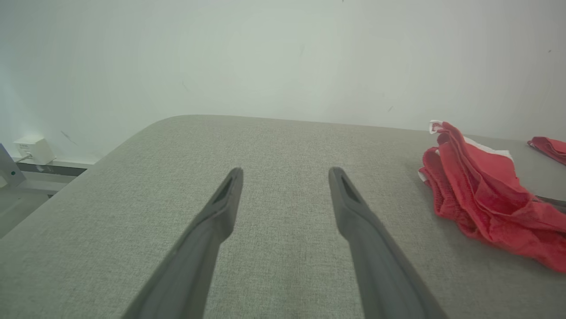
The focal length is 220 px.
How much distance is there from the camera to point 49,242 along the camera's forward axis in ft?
0.674

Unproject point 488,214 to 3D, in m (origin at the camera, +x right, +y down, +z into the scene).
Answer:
(0.190, 0.043, 0.191)

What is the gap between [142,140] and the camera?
1.276ft

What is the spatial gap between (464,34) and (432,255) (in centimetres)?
60.1

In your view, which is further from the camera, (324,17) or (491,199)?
(324,17)

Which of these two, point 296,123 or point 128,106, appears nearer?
point 296,123

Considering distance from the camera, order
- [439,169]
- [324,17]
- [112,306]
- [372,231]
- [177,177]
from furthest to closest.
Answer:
[324,17] → [177,177] → [439,169] → [112,306] → [372,231]

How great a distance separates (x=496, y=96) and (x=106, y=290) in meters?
0.909

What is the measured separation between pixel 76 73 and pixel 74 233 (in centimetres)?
65.9

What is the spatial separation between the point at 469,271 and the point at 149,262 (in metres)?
0.300

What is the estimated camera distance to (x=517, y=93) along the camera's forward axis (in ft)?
1.871

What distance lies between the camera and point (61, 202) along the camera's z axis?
25.6 cm

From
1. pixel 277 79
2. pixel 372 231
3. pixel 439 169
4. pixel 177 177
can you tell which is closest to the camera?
pixel 372 231

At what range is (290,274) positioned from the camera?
0.190m

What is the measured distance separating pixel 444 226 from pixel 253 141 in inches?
11.42

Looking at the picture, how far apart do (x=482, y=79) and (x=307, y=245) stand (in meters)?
0.702

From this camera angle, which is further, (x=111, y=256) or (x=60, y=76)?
(x=60, y=76)

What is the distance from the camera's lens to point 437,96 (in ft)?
1.941

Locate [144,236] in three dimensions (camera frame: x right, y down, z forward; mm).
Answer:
(-141, 70, 213)

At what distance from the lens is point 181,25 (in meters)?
0.532

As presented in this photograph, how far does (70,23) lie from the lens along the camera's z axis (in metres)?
0.534

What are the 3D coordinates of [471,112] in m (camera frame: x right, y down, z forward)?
(0.551, -0.163, 0.609)

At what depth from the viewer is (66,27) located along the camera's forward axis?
53.9 cm
